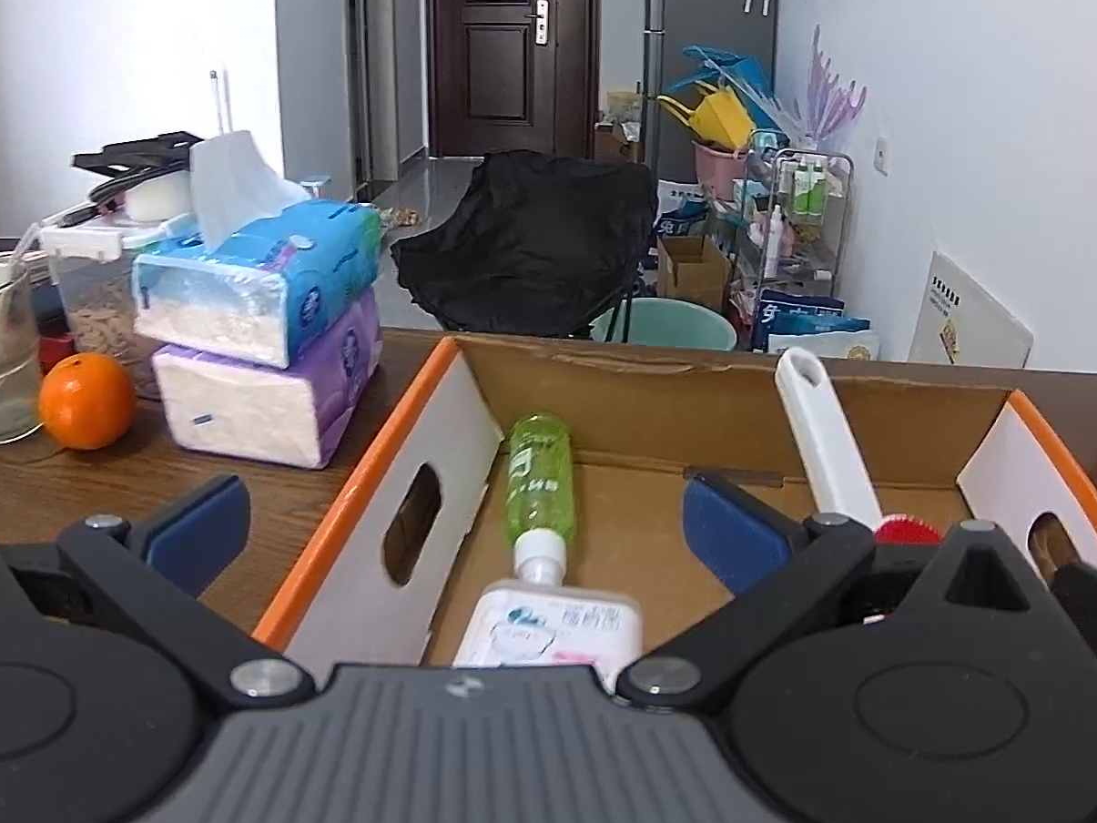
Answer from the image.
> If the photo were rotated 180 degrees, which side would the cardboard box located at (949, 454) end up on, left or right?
Left
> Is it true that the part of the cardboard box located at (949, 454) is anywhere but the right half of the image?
No
